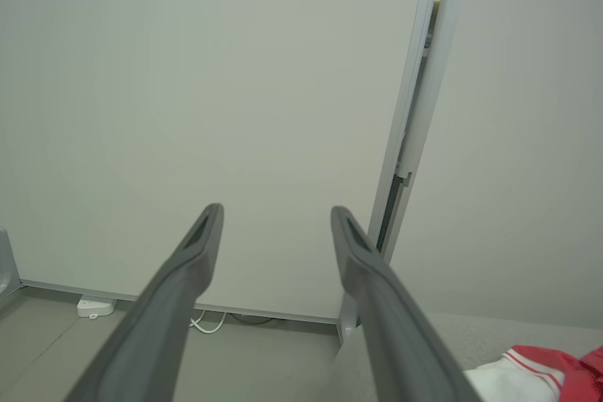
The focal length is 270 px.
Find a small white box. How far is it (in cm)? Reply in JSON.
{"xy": [96, 306], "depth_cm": 76.5}
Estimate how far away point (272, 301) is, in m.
0.731
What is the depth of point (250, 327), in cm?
78.7
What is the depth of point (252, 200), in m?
0.639
